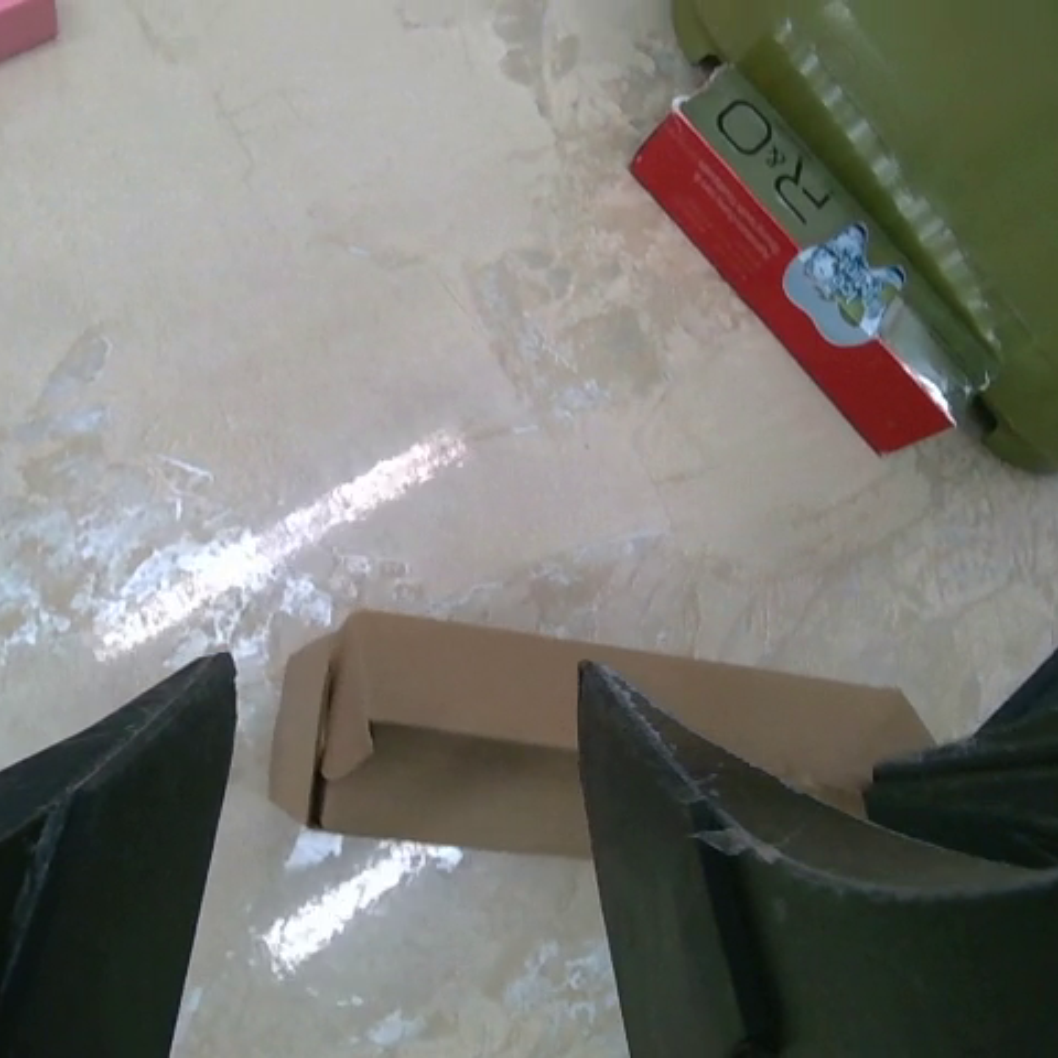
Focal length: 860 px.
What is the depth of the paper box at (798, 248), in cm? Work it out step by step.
Real span: about 18.1 cm
Edges: (676, 108), (951, 424)
Span in pixels = sqrt((951 - 676)^2 + (424 - 108)^2) = 419 px
Depth = focal length * real span / span in pixels = 860 * 18.1 / 419 = 37.2 cm
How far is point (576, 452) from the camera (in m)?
0.360
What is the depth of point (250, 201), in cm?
33.9
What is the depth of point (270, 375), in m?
0.327
